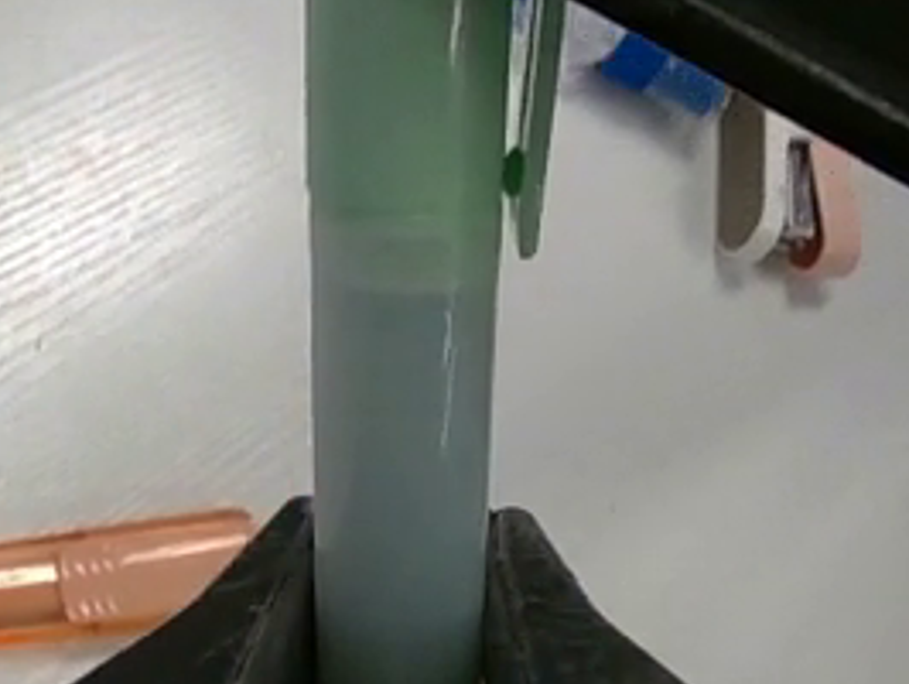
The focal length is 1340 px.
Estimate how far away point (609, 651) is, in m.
0.099
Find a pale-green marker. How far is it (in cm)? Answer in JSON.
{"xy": [408, 11], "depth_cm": 8.9}
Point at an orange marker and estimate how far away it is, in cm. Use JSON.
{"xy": [97, 583], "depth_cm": 30.0}
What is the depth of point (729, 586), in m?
0.391
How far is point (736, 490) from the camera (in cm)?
40.2
